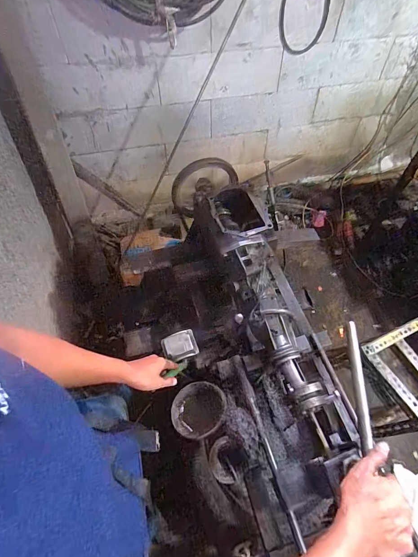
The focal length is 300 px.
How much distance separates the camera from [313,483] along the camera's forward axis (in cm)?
57.4

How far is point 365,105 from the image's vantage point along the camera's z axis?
1628 mm

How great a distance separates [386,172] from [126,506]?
7.599 feet

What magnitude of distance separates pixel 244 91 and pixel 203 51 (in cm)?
32.0

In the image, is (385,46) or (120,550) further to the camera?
(385,46)

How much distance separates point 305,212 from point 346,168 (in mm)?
467

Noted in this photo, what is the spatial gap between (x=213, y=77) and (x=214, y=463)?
1.509m

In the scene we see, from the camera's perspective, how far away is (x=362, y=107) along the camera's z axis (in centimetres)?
163.5

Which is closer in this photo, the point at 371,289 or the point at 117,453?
the point at 117,453

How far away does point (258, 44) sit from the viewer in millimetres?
1270

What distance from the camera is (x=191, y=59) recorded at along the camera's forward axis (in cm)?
121.8

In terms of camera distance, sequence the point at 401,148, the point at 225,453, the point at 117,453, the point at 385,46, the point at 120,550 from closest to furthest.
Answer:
1. the point at 120,550
2. the point at 117,453
3. the point at 225,453
4. the point at 385,46
5. the point at 401,148

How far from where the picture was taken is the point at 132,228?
195.3 cm

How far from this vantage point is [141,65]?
1232 millimetres

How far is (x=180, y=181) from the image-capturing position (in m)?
0.983

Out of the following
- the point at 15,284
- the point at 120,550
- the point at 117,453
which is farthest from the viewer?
the point at 15,284

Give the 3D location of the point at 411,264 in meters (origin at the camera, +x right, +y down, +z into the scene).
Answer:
(1.070, -0.075, 1.531)

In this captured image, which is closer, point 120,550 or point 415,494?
point 120,550

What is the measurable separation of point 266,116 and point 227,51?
0.391m

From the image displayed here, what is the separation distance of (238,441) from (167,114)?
138.6cm

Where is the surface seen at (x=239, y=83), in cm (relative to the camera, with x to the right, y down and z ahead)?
(14.7, -93.8, 140.7)

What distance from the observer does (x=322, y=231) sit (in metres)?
1.838

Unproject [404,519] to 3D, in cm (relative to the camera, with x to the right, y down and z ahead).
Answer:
(25.1, 30.9, 38.4)
